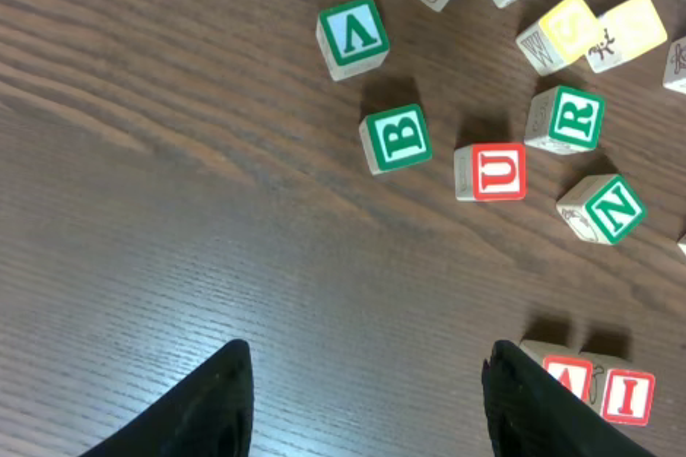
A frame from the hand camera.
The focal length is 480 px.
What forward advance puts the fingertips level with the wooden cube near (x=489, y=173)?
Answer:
About 16.4 cm.
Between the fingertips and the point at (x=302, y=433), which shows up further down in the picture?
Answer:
The point at (x=302, y=433).
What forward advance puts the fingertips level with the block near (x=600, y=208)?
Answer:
About 16.4 cm.
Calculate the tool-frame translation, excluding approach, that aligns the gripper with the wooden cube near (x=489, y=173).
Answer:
6.7 cm right, 2.6 cm down.
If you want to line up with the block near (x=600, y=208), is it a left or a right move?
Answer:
Right.
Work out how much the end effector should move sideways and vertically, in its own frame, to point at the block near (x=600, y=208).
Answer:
13.1 cm right, 4.7 cm down.
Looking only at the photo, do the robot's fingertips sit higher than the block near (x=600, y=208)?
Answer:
No.
